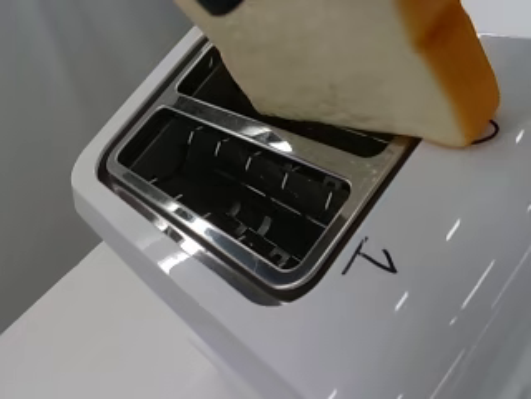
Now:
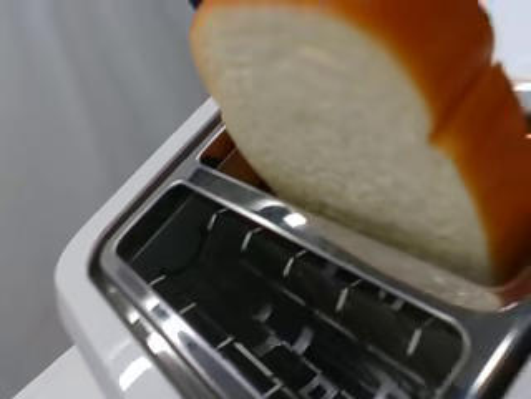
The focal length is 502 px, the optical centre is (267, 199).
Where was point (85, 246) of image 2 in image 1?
[92, 158]
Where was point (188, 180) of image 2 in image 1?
[169, 105]
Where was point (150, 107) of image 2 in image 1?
[121, 47]
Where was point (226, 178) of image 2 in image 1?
[200, 102]
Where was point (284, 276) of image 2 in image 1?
[246, 170]
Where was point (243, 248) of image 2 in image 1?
[215, 154]
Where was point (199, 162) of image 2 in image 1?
[177, 90]
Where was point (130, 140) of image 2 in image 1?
[104, 81]
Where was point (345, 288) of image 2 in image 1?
[286, 172]
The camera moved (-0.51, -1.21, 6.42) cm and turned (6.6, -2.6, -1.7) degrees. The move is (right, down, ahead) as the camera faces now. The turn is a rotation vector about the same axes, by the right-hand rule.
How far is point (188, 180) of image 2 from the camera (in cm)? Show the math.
Same point in image 1: (169, 105)
Lens distortion: small
Without the rotation = (169, 105) rotated by (-6.6, 2.6, 1.7) degrees = (196, 162)
Parallax in y = 162 - 180 = -18 px
Pixels from centre = 162 - 199 = -37 px
Depth = (focal length * move down - pixels from centre * move ahead) / parallax = (502 * (-1.21) - (-37) * 6.42) / (-18) = (-607.42 - (-237.54)) / (-18) = -369.88 / (-18) = 20.5 cm
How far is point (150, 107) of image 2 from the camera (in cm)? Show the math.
Same point in image 1: (121, 47)
Lens distortion: small
Without the rotation = (121, 47) rotated by (-6.6, 2.6, 1.7) degrees = (153, 106)
Parallax in x = 153 - 150 = 3 px, too small to triangulate
Estimated depth ~ 116.1 cm
